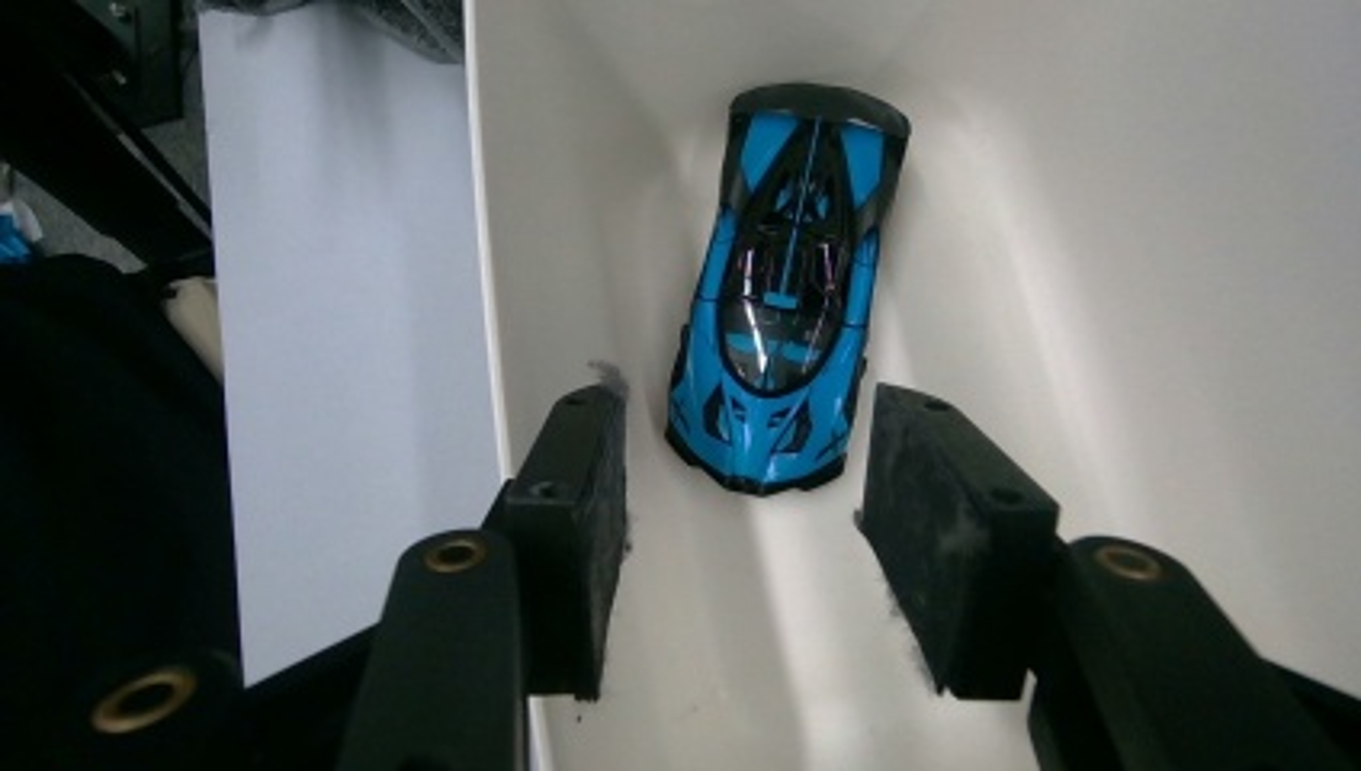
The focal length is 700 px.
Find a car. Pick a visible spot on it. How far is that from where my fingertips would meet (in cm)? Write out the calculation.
Where the fingertips would meet: at (734, 426), depth ≈ 11.2 cm
Car: at (788, 290), depth ≈ 24.7 cm
Forward = object depth - fingertip depth = 24.7 - 11.2 = 13.5 cm
Right of the fingertips ≈ 2.9 cm
Down from the fingertips ≈ -4.0 cm
Distance = √(forward² + right² + down²) = √(13.5² + 2.9² + (-4.0)²) = 14.4 cm
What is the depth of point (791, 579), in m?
0.256
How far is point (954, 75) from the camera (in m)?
0.273
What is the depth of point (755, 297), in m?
0.249
